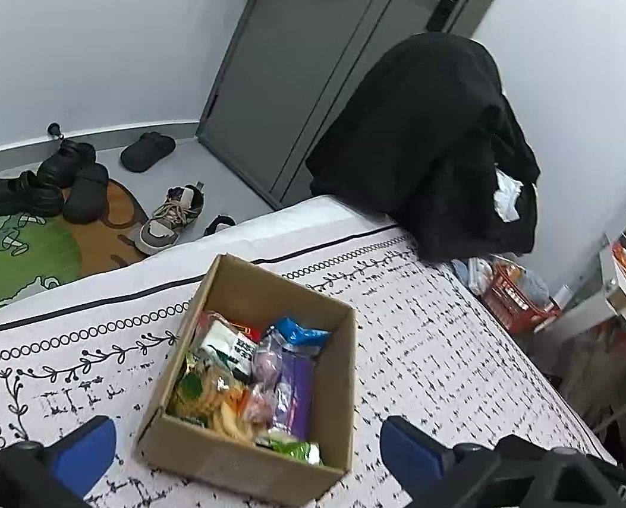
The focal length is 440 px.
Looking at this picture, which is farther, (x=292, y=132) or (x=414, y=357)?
(x=292, y=132)

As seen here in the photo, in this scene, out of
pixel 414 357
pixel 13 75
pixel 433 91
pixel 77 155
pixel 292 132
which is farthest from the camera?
pixel 292 132

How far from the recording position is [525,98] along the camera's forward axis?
3.420ft

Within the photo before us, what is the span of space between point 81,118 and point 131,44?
0.295m

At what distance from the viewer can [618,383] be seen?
2.914ft

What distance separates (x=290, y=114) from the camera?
1486 mm

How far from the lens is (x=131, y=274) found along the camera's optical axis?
471 mm

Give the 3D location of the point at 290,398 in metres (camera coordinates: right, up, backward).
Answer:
(-0.020, -0.137, -0.404)

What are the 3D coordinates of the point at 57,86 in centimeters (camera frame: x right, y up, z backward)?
(-74.1, 53.9, -111.2)

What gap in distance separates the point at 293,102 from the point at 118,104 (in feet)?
1.959

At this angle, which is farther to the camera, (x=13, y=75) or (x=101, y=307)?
(x=13, y=75)

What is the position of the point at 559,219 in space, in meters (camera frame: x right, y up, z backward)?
(0.664, 0.112, -1.056)

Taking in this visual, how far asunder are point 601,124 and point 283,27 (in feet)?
3.446

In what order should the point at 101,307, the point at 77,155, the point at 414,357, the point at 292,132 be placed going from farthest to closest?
the point at 292,132 > the point at 77,155 > the point at 414,357 > the point at 101,307

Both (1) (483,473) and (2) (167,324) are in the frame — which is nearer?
(1) (483,473)

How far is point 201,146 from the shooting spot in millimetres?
1727

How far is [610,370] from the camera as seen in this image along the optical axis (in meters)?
0.888

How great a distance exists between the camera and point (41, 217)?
3.419 feet

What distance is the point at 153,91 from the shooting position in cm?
143.6

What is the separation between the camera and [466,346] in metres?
0.665

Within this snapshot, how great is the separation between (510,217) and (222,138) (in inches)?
46.33

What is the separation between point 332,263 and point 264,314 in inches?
8.55

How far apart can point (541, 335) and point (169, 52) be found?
139.7 cm
